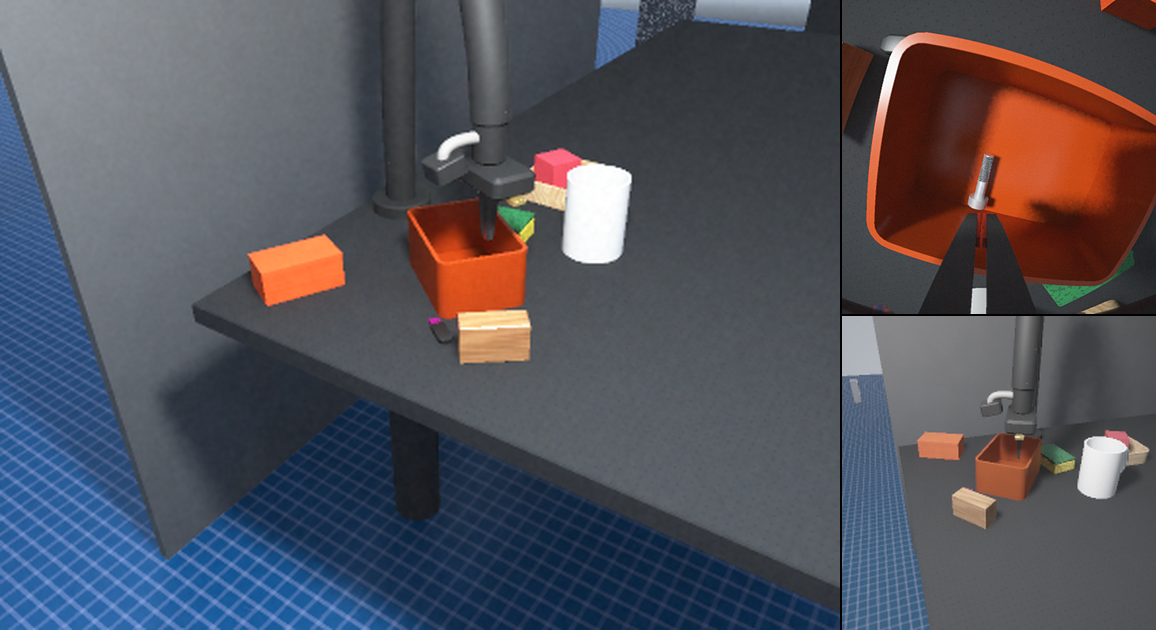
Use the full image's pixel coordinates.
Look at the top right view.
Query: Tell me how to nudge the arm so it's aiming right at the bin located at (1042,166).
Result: Translate 47 millimetres to the right and 8 millimetres up.
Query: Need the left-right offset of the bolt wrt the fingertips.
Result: My estimate is 3 millimetres to the left.
